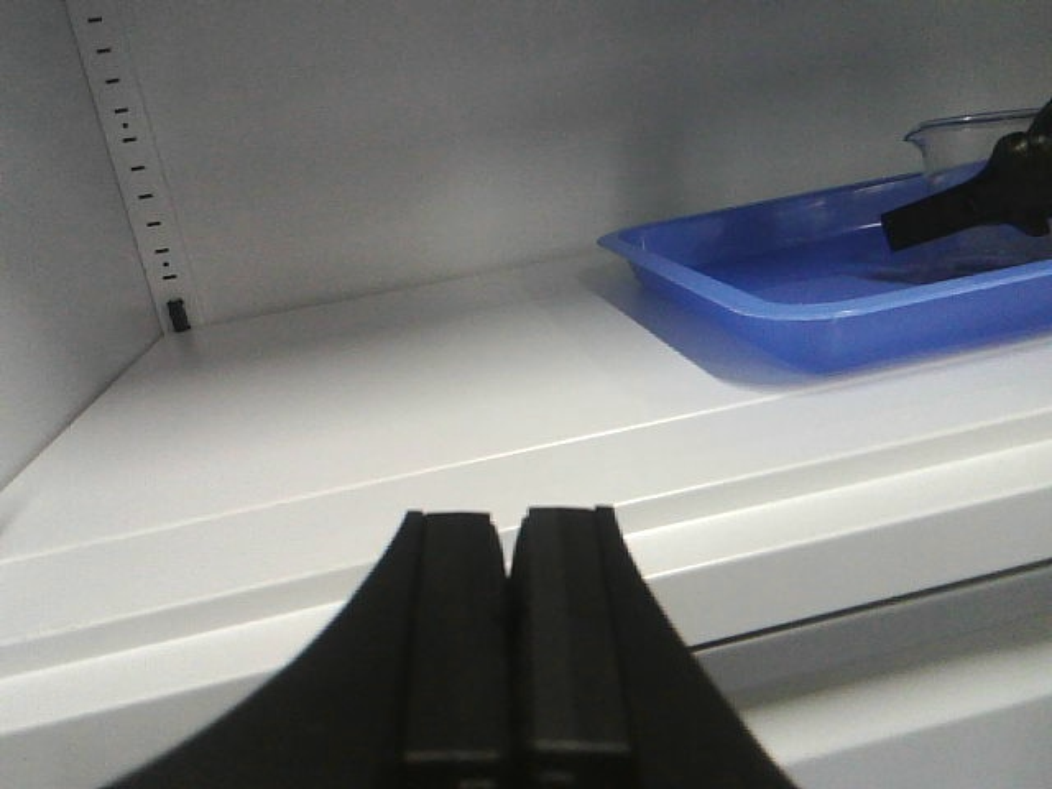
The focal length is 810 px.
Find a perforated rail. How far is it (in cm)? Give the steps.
Location: (140, 166)
Edge pixels: (115, 168), (156, 157)
Size in the image = √((156 − 115)² + (168 − 157)²) = 42 px
Physical size ≈ 2.9 cm
Depth = focal length × physical size / size in the image = 810 × 2.9 / 42 = 55.9 cm
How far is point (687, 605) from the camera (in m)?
0.219
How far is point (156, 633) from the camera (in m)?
0.222
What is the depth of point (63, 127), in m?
0.491
